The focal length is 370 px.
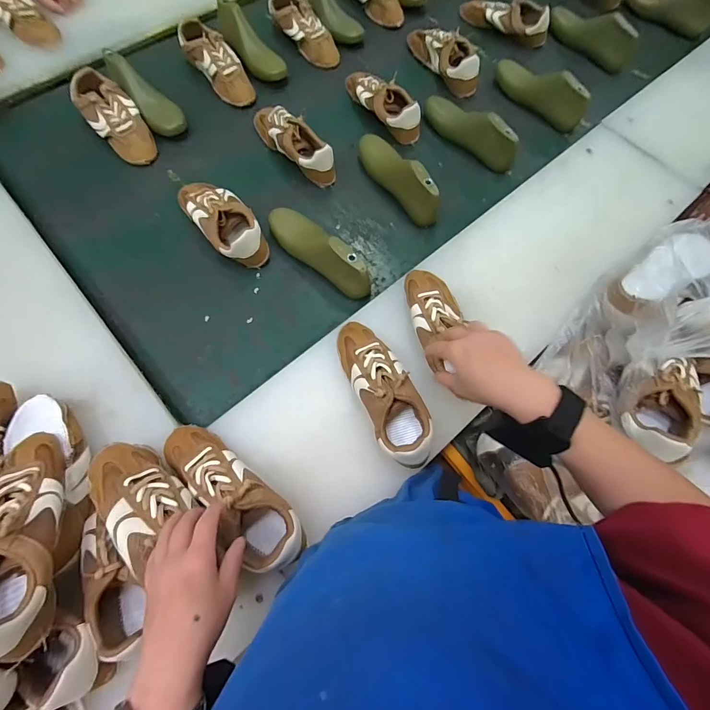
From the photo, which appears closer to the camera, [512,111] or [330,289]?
[330,289]

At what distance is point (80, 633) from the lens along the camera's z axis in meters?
0.387

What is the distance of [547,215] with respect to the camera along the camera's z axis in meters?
0.671

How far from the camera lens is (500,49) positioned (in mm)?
972

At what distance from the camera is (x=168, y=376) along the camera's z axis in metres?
0.592

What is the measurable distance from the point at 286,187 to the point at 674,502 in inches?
28.93

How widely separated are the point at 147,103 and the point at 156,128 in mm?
49

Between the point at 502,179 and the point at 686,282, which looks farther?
the point at 502,179

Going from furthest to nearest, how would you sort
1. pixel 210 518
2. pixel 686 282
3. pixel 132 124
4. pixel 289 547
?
pixel 132 124 > pixel 686 282 > pixel 289 547 > pixel 210 518

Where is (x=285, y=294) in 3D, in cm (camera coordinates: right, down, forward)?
(-12.5, -10.9, 65.4)

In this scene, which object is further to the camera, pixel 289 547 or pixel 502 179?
pixel 502 179

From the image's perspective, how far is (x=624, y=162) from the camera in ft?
2.348

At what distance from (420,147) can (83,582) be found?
92.5 cm

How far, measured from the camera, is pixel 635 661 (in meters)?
0.129

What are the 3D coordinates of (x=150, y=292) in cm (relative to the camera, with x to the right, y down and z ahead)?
(-36.0, -10.9, 64.3)

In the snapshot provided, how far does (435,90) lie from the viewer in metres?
0.867

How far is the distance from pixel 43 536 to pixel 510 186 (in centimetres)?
92.0

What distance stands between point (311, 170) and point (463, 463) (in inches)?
24.35

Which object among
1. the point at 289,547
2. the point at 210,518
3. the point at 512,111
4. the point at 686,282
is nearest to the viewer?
the point at 210,518

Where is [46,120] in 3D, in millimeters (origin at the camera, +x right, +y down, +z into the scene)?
(-642, -488, 761)

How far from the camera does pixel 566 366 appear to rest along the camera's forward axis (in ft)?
1.789

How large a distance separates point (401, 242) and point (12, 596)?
72.1 cm

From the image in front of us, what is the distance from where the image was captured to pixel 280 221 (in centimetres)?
67.2
